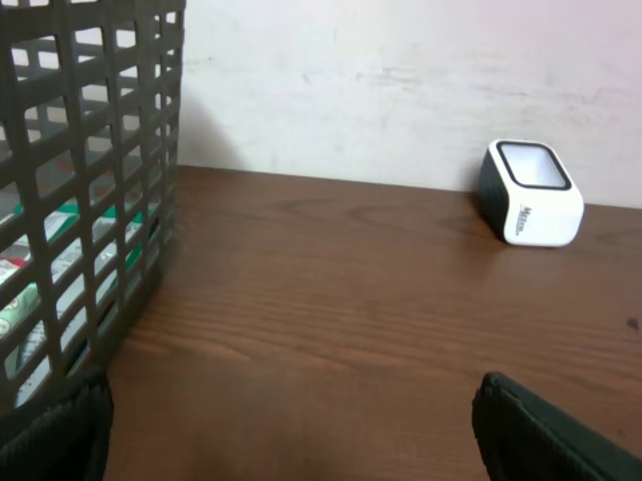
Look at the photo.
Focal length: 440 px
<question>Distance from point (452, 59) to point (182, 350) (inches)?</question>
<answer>I'd say 18 inches.</answer>
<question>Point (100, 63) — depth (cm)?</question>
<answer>Maybe 20 centimetres.</answer>
